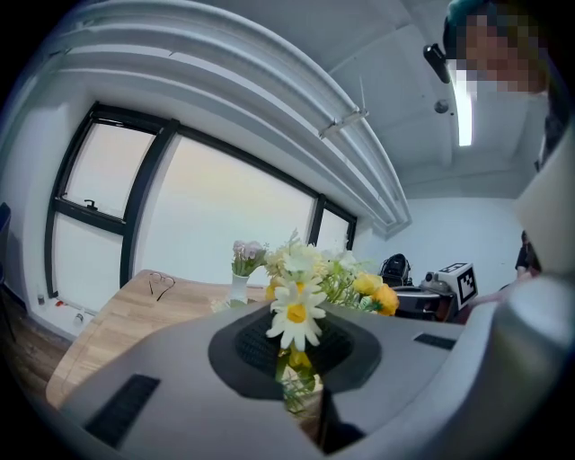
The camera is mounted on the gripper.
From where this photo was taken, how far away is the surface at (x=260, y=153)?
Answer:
roughly 38.5 inches
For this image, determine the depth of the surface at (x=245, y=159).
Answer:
roughly 39.8 inches
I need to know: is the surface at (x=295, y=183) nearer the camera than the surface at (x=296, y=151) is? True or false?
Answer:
false
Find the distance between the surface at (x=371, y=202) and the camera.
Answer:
roughly 67.0 inches
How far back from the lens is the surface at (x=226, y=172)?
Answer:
roughly 38.7 inches
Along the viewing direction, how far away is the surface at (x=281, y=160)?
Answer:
roughly 40.3 inches
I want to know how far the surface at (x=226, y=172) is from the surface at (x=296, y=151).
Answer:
roughly 22.8 inches
